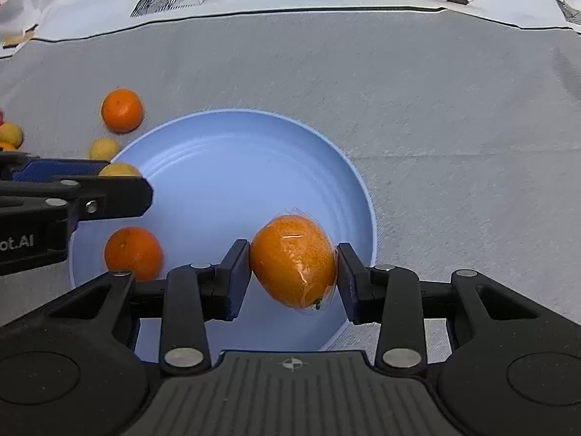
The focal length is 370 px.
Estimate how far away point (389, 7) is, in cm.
40.4
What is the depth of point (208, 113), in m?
0.282
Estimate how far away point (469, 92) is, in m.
0.323
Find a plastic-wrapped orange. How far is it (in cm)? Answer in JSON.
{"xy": [291, 265], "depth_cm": 12.9}
